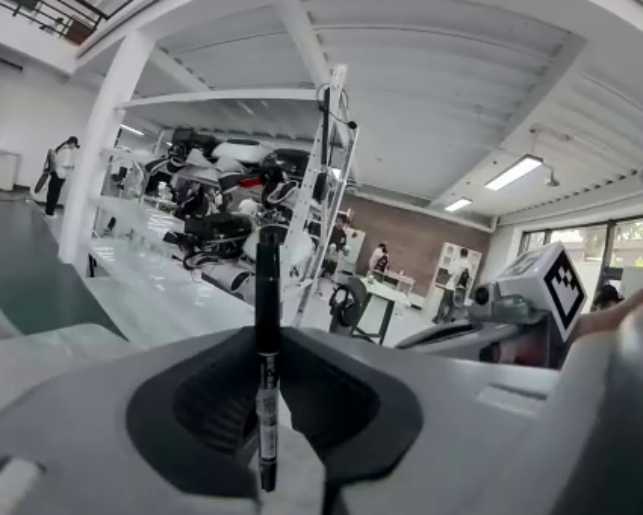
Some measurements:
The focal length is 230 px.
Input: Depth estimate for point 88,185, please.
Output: 1.31 metres
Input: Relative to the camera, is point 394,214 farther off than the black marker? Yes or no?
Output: Yes
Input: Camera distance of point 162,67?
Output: 1.78 metres
